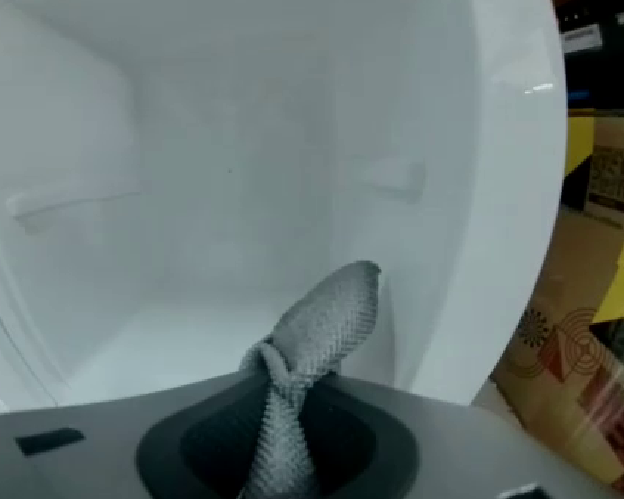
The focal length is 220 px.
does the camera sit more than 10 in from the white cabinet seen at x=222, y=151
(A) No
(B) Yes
A
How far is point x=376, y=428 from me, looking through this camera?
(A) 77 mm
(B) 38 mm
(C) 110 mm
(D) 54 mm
D
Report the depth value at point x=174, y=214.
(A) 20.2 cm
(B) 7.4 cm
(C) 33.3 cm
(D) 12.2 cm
A
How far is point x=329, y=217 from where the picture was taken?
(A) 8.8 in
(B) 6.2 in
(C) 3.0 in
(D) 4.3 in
A
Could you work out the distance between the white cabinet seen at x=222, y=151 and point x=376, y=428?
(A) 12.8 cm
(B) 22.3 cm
B
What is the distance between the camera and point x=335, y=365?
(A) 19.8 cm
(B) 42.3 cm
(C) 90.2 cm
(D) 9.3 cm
D
